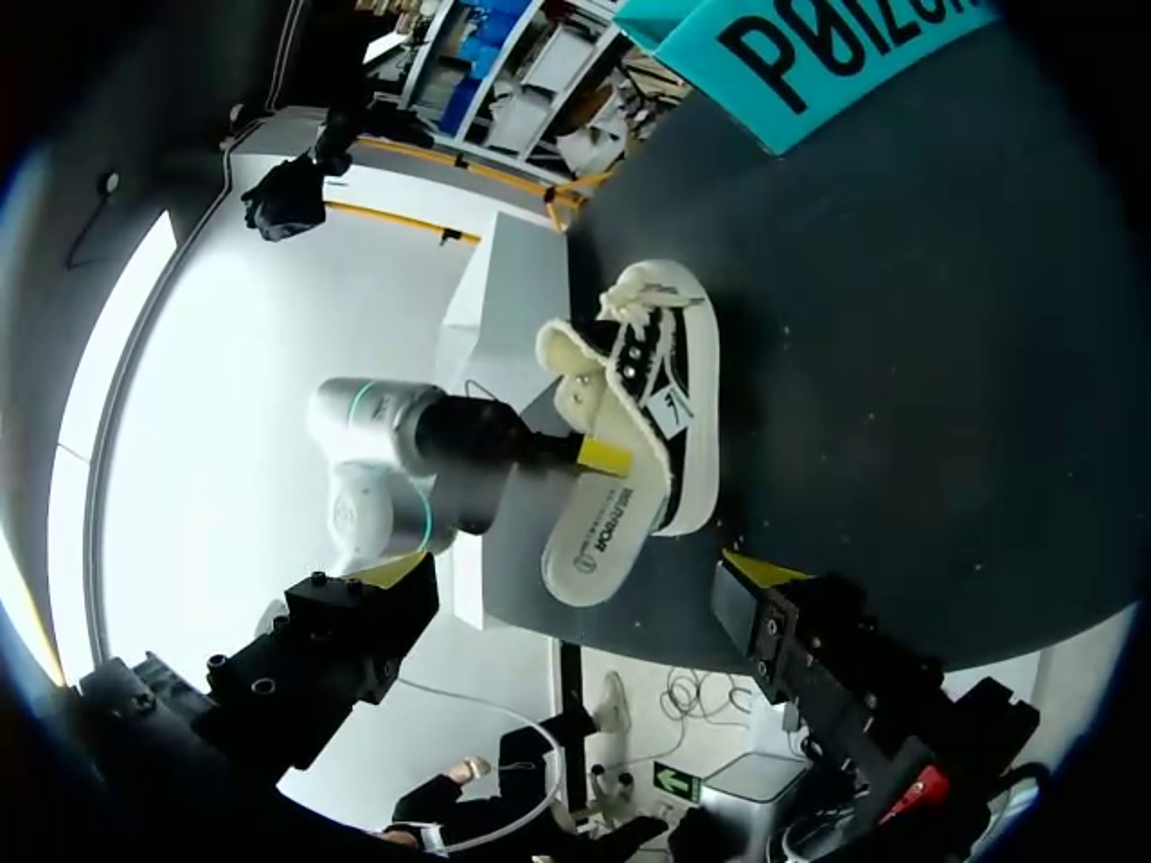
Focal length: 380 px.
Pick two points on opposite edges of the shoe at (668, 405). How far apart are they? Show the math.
True span ≈ 17.0 cm
Edges: (600, 306), (717, 475)
Span in pixels = sqrt((717 - 600)^2 + (475 - 306)^2) = 206 px
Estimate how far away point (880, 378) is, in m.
0.18
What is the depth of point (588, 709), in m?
1.45
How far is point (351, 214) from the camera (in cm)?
159.3
